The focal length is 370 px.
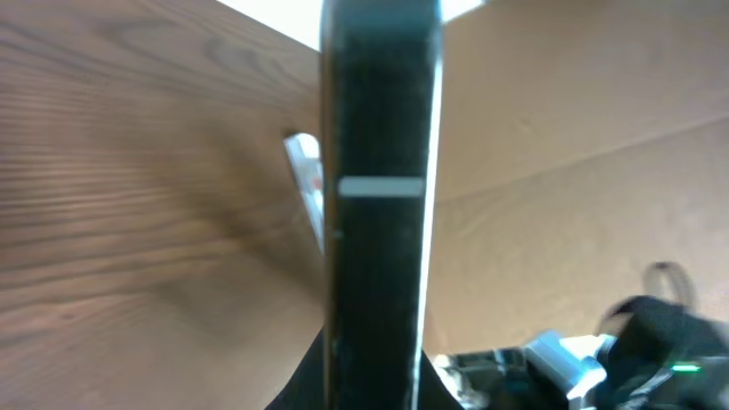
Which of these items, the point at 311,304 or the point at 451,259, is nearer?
the point at 311,304

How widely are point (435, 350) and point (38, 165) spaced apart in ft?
3.178

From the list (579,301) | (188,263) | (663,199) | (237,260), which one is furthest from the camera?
(579,301)

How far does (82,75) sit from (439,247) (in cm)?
83.3

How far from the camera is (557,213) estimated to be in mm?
866

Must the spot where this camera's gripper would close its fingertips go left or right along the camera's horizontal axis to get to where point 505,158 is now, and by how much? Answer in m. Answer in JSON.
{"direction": "right", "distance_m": 0.334}

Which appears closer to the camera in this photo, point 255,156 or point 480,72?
point 255,156

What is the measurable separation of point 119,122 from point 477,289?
2.835ft

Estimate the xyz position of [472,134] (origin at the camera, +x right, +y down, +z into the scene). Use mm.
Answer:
(259, -174, 915)

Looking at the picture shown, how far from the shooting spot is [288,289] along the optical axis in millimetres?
495

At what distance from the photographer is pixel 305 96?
70.4 centimetres

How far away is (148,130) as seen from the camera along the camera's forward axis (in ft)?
1.188

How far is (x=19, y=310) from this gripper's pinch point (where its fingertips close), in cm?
26.6

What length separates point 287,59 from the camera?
676 millimetres

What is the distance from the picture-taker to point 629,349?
0.898ft

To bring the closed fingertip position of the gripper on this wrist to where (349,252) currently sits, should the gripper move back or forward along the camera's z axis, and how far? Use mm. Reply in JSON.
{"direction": "back", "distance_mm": 45}

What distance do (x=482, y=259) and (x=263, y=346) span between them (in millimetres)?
671

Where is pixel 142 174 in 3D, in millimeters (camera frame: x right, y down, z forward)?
(-209, -28, 342)

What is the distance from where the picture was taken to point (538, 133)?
2.801ft

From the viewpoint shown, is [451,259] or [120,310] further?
[451,259]

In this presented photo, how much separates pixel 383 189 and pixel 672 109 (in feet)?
3.103

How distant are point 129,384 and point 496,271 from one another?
2.735ft

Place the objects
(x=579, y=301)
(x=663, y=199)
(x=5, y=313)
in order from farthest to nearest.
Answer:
(x=579, y=301), (x=663, y=199), (x=5, y=313)

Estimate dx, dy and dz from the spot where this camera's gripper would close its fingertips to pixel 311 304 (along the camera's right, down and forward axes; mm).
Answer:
(-79, 109, 436)

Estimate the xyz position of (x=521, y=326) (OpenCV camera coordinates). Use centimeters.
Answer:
(38.8, 30.5, 93.0)

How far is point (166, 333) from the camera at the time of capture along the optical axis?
322 millimetres

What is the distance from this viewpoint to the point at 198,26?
0.472 meters
